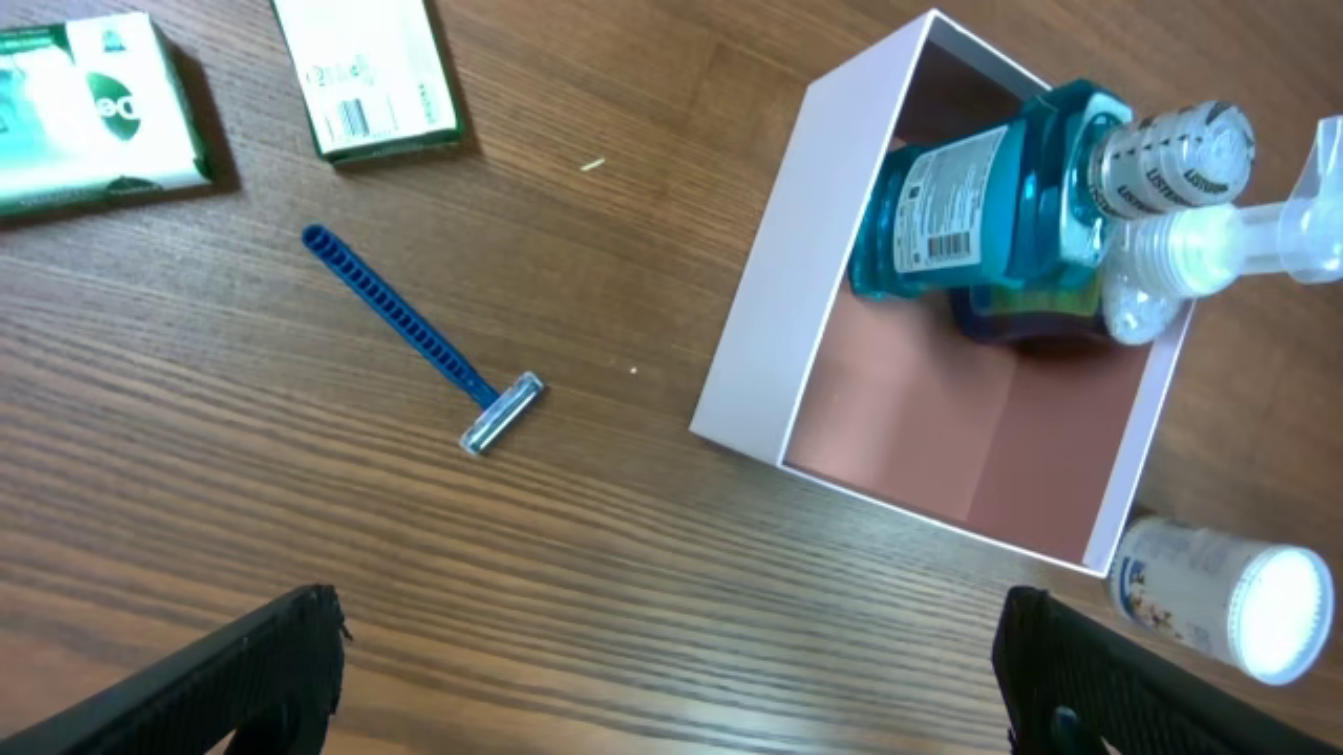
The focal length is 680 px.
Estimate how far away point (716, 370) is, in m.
0.336
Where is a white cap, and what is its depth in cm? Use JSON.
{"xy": [1268, 609], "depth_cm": 38.3}
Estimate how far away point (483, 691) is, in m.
0.317
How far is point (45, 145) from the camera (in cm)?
22.9
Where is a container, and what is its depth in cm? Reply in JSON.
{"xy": [804, 294], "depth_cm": 27.9}
